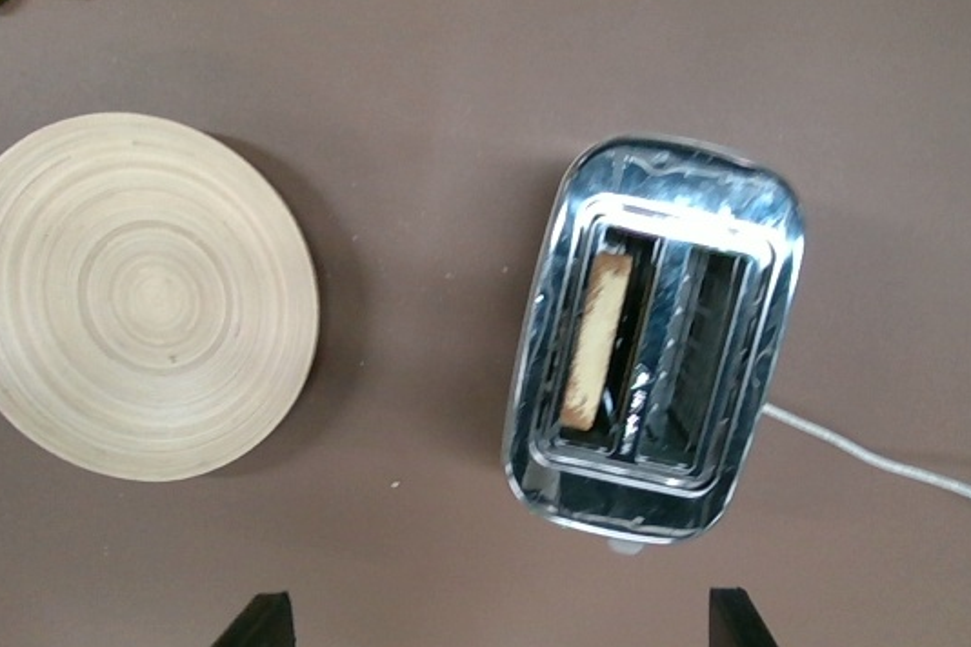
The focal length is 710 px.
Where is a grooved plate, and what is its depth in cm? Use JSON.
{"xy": [140, 288], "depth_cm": 59.5}
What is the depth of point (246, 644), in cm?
12.7
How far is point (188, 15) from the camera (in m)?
0.566
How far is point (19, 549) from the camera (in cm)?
65.3
